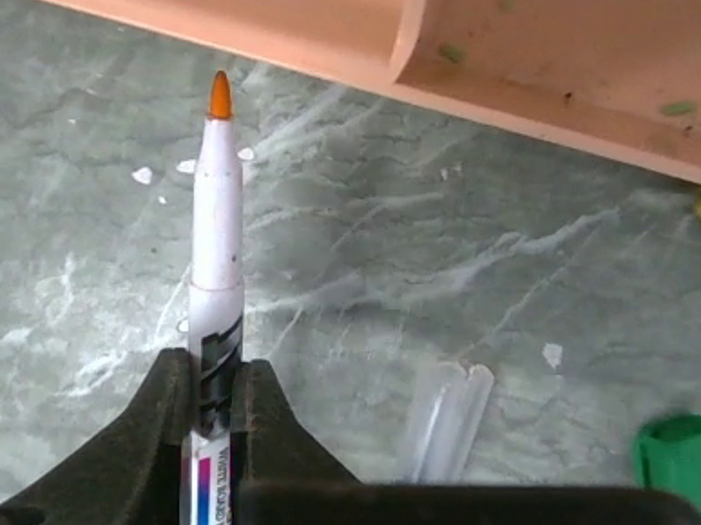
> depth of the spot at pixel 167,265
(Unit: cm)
It's 17.3 centimetres away.
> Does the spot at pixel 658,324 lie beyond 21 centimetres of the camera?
No
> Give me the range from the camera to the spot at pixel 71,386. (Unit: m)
Depth: 0.188 metres.
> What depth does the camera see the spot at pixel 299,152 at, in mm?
160 millimetres from the camera.
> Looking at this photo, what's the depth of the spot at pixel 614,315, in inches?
Roughly 6.3 inches from the viewpoint.
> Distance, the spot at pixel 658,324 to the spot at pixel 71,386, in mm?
Estimated: 133 millimetres.
